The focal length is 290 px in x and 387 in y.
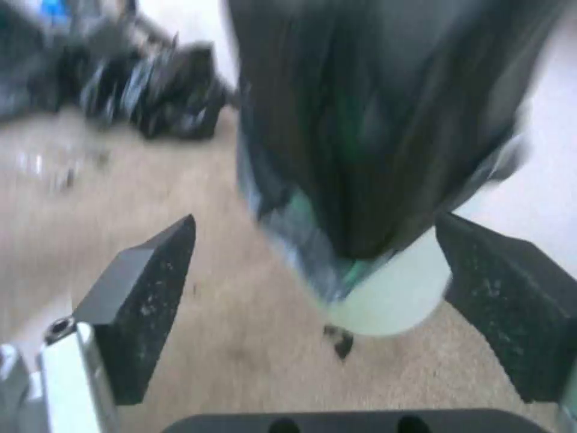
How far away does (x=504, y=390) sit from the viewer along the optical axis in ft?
1.515

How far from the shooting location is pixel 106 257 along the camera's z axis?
1.680ft

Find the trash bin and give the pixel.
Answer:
(384,297)

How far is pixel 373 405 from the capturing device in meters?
0.423
